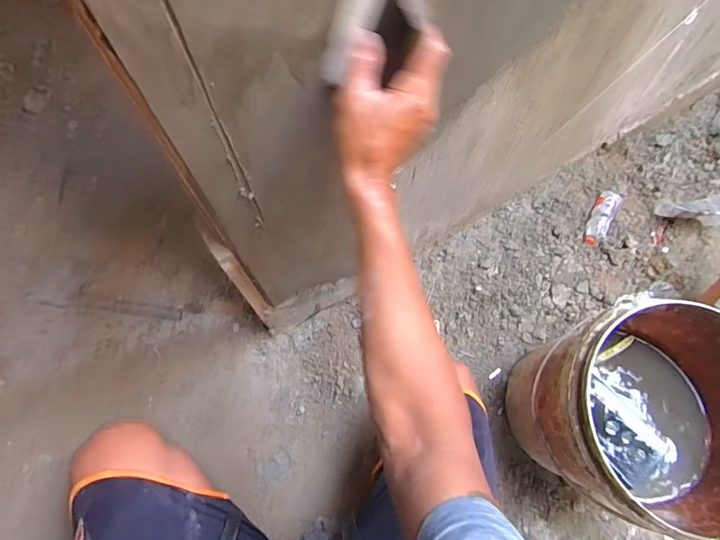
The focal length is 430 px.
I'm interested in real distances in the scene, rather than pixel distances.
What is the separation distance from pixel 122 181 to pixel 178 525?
2.655 ft

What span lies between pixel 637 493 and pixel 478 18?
72.2 cm

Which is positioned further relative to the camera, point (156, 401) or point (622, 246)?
point (622, 246)

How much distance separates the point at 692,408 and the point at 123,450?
875mm

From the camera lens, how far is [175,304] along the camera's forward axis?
92.7 centimetres

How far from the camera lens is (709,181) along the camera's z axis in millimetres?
1131

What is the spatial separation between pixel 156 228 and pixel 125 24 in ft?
2.52

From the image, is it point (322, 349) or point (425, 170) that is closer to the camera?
point (425, 170)

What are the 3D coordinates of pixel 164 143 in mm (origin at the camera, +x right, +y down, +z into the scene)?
(-178, -116, 397)

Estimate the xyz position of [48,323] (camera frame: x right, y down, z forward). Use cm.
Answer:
(-63.9, 10.8, 91.6)

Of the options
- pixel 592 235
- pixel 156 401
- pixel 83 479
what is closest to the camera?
pixel 83 479

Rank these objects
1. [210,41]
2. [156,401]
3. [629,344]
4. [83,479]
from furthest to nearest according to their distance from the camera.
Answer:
[156,401], [629,344], [83,479], [210,41]

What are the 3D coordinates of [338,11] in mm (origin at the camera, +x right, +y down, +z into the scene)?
(-18, -227, 372)

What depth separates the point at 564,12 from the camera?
552mm

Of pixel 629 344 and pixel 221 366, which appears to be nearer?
pixel 629 344

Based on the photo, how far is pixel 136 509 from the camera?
0.58 metres

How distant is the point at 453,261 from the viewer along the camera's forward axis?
95.4 centimetres

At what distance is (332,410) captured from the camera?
876mm

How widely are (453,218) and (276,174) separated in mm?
512

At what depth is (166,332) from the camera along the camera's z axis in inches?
35.69

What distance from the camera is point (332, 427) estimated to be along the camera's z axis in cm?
87.0

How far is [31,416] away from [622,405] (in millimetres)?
1056

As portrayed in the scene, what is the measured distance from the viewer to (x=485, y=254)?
3.172ft
